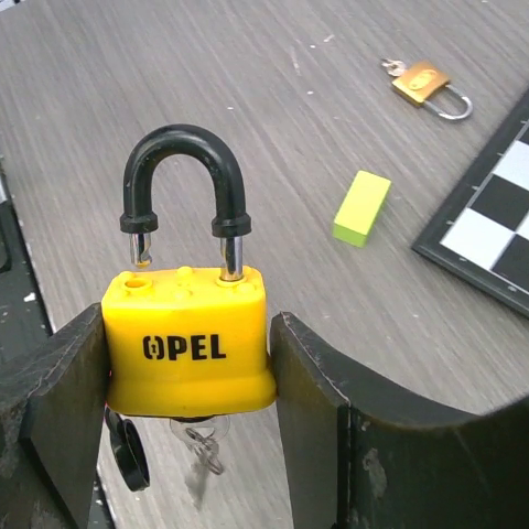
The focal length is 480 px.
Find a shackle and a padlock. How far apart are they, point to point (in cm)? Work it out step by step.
Shackle: at (187, 140), depth: about 11.9 cm
Padlock: at (184, 314), depth: about 12.3 cm
Difference in the image plane: about 4.4 cm
Depth difference = 12.3 - 11.9 = 0.4 cm
Distance = sqrt(difference in the image plane^2 + depth difference^2) = sqrt(4.4^2 + 0.4^2) = 4.4 cm
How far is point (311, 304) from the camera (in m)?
0.354
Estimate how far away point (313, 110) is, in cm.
42.1
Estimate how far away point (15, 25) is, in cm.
53.1
